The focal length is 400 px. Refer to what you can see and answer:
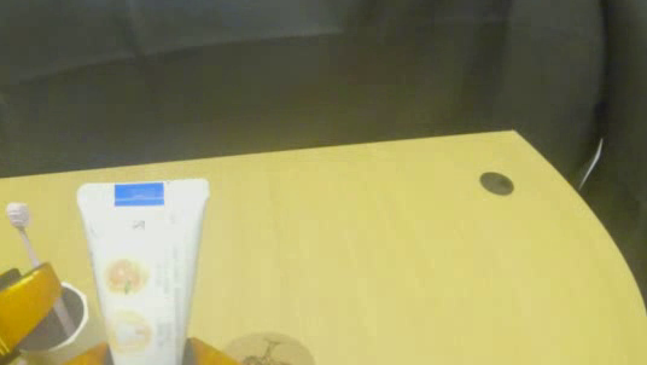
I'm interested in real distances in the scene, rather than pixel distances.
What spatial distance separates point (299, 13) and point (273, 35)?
58mm

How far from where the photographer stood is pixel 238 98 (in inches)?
23.79

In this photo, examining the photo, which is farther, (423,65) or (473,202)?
(423,65)

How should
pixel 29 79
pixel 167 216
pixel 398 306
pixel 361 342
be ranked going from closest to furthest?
pixel 167 216 → pixel 361 342 → pixel 398 306 → pixel 29 79

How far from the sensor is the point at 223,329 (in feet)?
1.069

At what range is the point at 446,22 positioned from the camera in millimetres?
570

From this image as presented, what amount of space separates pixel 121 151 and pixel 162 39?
25.2 cm

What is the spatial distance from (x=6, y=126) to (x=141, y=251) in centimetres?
71.2

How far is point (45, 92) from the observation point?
532 mm

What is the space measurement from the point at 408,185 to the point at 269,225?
21.4cm

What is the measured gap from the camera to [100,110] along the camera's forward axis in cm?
57.8

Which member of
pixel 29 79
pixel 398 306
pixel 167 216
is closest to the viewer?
pixel 167 216

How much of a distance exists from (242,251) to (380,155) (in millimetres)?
304

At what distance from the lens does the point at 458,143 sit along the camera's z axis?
0.664m

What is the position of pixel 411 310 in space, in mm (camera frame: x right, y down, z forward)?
(98, 135, 363)

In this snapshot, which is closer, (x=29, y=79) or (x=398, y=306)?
(x=398, y=306)

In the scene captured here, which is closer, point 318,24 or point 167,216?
point 167,216

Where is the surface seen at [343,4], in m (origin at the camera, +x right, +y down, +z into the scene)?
(0.056, -0.293, 0.534)

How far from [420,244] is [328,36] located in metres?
0.356

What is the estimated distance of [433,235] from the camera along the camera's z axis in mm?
461

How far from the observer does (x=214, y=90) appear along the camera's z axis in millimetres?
591

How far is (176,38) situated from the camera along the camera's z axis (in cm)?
53.4

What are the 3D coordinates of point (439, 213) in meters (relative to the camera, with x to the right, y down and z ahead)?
(0.159, 0.043, 0.497)
